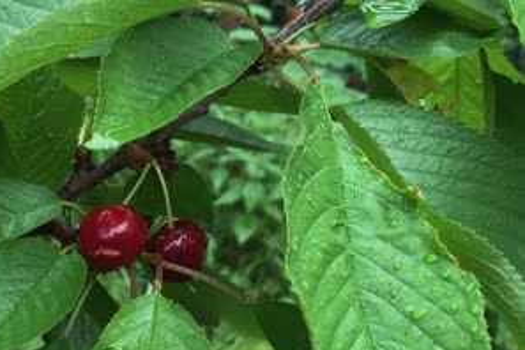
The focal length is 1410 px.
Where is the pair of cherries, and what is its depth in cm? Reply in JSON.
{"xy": [133, 237], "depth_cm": 43.0}
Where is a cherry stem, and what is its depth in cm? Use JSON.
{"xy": [197, 276], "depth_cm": 43.2}
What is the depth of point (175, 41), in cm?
40.3
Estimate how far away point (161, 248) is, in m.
0.442
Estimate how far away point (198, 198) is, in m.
0.514
